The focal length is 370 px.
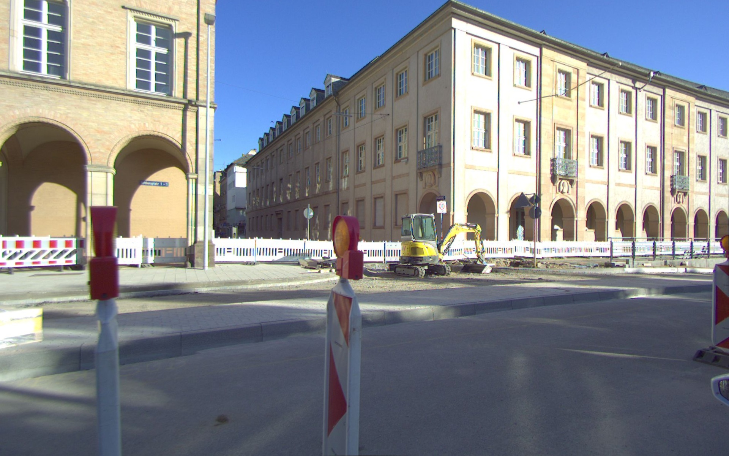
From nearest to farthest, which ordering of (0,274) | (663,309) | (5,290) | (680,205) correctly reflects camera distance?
(663,309) < (5,290) < (0,274) < (680,205)

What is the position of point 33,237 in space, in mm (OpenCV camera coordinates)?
(-10651, 203, 11915)

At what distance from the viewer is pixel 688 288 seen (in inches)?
437

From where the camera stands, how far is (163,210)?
53.6ft

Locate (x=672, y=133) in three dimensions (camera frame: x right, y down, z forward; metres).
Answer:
(24.88, -7.60, 30.48)

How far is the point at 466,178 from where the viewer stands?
68.3ft

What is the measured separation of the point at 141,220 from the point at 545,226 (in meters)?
22.3

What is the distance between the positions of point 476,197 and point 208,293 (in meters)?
19.4

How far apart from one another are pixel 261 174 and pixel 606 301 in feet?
177

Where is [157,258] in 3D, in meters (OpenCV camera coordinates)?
(-8.07, 1.03, 14.39)

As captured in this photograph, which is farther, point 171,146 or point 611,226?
point 611,226

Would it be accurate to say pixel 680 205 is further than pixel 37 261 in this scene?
Yes

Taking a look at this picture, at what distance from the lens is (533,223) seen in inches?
923

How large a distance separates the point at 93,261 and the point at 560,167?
987 inches

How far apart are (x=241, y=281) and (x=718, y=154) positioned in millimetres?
42861

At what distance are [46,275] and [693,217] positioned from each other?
146ft

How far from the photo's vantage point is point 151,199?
1613cm

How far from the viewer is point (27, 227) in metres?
14.2

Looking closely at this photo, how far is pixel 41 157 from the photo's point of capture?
14410 mm

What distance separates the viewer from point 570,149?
2485cm

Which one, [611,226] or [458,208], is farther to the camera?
[611,226]

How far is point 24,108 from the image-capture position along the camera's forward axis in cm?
1175

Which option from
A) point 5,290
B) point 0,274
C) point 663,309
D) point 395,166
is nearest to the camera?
point 663,309
